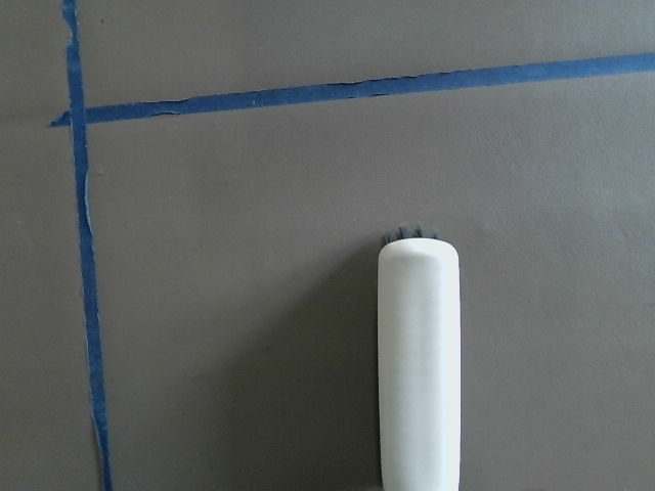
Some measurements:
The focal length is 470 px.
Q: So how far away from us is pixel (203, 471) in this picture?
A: 31 cm
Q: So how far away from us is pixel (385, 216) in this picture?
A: 29 cm
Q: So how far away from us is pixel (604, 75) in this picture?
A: 27 cm
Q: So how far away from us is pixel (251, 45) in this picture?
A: 29 cm
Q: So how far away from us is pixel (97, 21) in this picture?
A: 30 cm
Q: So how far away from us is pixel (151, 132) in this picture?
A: 30 cm
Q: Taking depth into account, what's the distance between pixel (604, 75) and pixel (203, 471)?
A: 34 cm
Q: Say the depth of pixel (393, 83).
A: 28 cm
